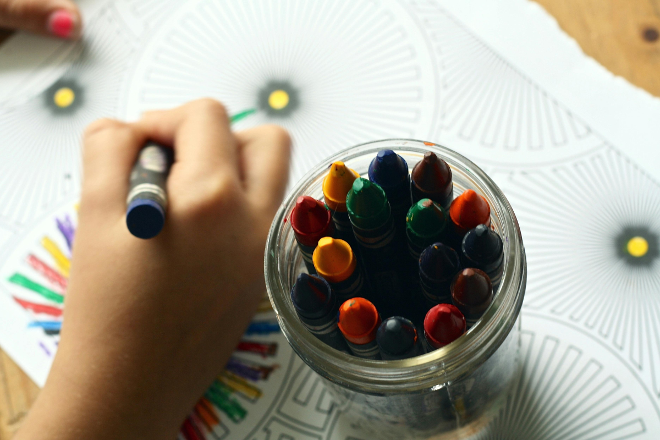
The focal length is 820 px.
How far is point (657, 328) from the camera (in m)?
0.257
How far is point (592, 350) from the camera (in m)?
0.258
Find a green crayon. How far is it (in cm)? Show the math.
Location: (424, 227)
Edge pixels: (414, 271), (433, 201)
Span in the image = sqrt((433 - 414)^2 + (271 - 201)^2) = 73 px
Actual span: about 1.8 cm
Distance = focal length * actual span / span in the image = 820 * 1.8 / 73 = 20.2 cm
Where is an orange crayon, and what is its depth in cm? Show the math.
Location: (339, 197)
Edge pixels: (337, 161), (342, 238)
Span in the image = sqrt((342 - 337)^2 + (238 - 161)^2) = 77 px
Actual span: about 2.0 cm
Distance = focal length * actual span / span in the image = 820 * 2.0 / 77 = 21.3 cm
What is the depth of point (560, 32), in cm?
31.0
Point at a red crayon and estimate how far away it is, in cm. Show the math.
Location: (310, 226)
Edge pixels: (310, 273), (311, 197)
Span in the image = sqrt((311 - 310)^2 + (273 - 197)^2) = 76 px
Actual span: about 1.9 cm
Distance = focal length * actual span / span in the image = 820 * 1.9 / 76 = 20.5 cm
